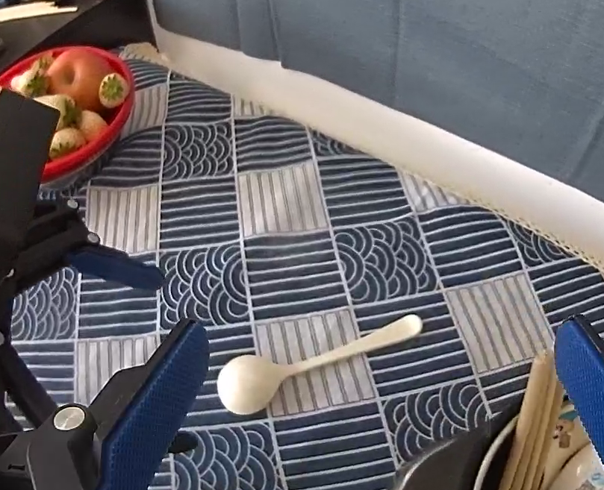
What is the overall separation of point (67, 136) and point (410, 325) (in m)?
0.330

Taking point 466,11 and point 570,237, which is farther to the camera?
point 570,237

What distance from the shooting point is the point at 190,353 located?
0.364 feet

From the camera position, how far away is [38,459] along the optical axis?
6.7cm

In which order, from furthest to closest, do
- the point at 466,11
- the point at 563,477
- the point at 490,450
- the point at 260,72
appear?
the point at 260,72 > the point at 466,11 > the point at 563,477 > the point at 490,450

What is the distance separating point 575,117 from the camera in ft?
1.077

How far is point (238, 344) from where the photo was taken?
0.334 metres

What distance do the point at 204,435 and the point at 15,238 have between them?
0.220m

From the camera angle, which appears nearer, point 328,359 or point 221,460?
point 221,460

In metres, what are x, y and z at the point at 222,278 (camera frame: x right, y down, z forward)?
(-0.063, 0.027, 0.363)

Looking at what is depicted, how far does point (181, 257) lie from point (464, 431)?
25.7 cm

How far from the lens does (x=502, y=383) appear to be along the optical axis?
11.97 inches

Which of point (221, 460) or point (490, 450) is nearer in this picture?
point (490, 450)

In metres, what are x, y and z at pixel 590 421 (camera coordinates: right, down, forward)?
(0.063, 0.043, 0.084)

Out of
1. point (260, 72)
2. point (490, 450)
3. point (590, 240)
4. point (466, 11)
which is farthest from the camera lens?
point (260, 72)

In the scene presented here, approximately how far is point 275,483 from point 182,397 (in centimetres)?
21.2

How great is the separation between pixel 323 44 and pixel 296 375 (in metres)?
0.326

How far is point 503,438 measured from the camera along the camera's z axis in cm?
14.0

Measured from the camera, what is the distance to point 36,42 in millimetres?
475

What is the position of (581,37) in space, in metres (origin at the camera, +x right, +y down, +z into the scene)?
(0.208, -0.155, 0.274)

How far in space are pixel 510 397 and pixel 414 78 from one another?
29.9 centimetres

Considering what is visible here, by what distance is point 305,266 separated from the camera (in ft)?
1.209

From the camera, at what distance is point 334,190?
0.408 meters
